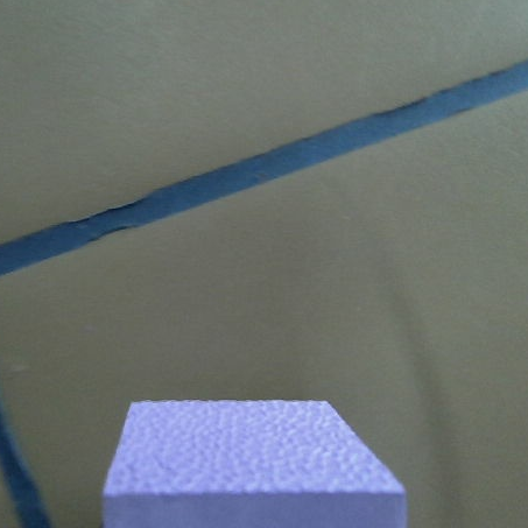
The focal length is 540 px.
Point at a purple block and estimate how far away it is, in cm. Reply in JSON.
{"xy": [196, 464], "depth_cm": 9.5}
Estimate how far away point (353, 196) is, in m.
0.183
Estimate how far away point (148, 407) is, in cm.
12.1
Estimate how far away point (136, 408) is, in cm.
11.8
